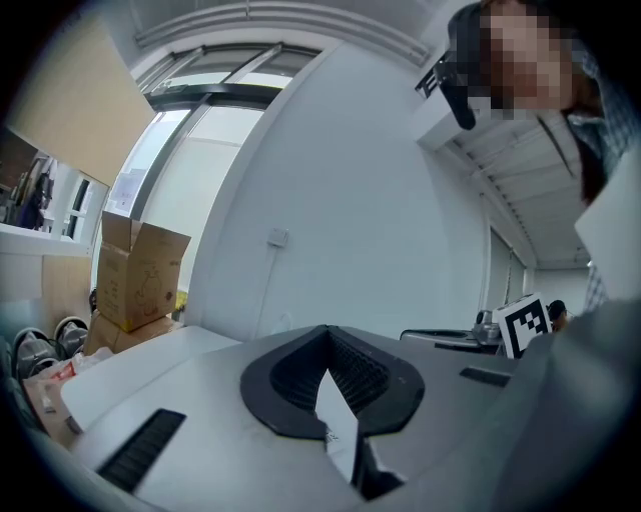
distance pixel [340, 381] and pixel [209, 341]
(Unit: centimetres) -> 64.0
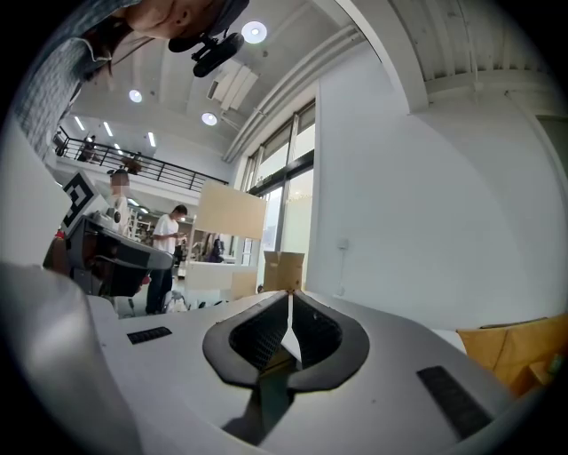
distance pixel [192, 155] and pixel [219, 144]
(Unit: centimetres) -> 126.4
